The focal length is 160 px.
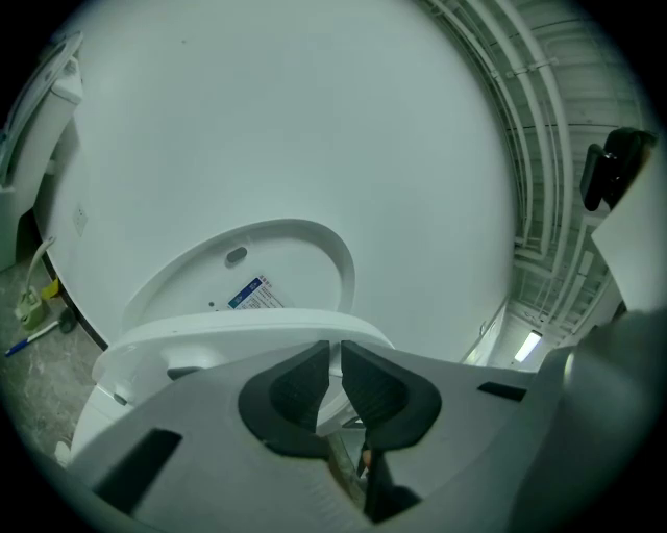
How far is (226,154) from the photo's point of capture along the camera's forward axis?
231 millimetres

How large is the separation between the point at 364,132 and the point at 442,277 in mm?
627

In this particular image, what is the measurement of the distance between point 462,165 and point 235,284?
3.000 feet

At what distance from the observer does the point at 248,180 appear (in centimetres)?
26.5

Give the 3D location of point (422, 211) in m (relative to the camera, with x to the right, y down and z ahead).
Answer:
(0.298, -0.175, 0.469)

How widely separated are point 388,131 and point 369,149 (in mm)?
98

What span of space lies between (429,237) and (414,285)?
0.185 meters

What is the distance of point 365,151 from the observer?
0.343 meters

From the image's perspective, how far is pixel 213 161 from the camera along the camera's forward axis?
224 millimetres

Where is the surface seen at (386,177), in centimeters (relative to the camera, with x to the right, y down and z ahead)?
(14.5, -23.7, 38.5)

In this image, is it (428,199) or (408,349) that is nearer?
(428,199)

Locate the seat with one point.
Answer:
(240,328)

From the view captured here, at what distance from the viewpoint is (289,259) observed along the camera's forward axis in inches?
12.63

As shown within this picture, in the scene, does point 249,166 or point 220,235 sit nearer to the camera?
point 220,235

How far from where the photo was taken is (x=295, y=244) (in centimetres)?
32.2

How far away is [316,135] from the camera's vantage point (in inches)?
11.35

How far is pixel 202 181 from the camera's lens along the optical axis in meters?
0.225

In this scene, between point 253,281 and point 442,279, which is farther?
point 442,279
